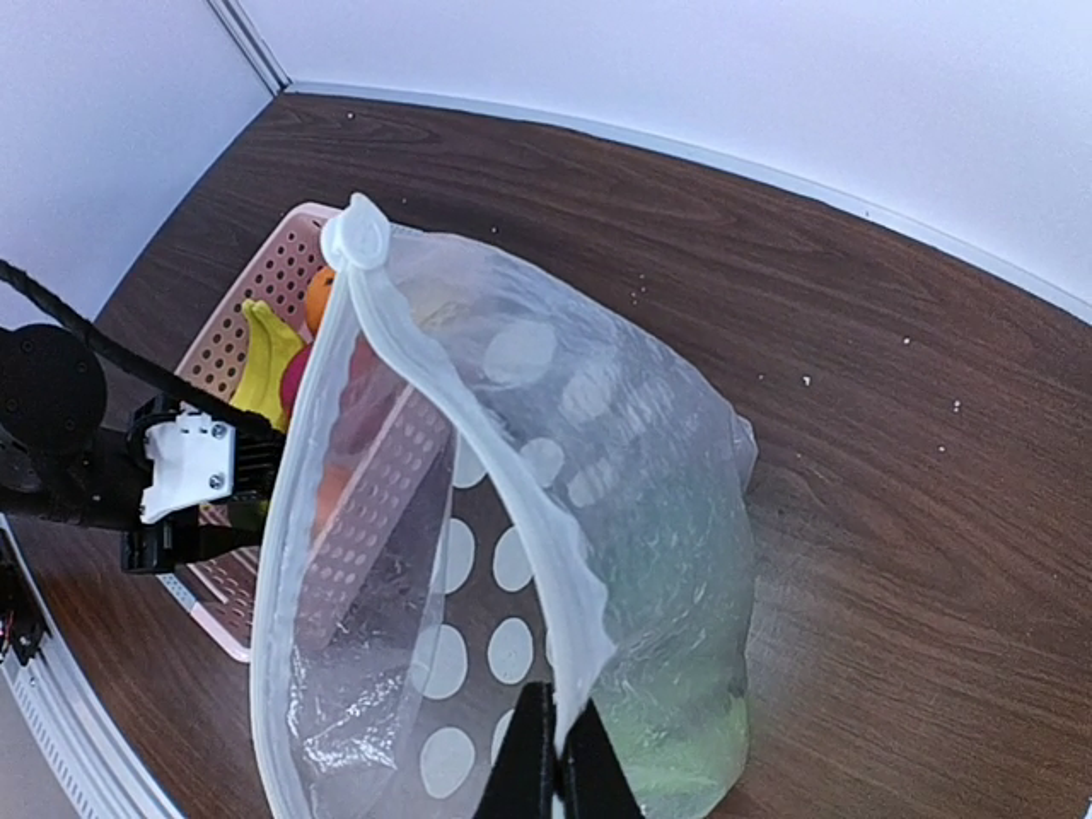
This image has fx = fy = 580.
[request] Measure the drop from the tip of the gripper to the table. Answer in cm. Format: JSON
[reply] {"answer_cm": 25.2}
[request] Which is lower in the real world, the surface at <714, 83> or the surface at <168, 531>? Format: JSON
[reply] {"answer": "surface at <714, 83>"}
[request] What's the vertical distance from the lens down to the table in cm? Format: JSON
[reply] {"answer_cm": 35.6}
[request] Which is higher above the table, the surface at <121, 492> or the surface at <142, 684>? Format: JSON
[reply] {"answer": "surface at <121, 492>"}
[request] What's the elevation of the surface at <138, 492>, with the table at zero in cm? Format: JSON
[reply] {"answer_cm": 15.7}
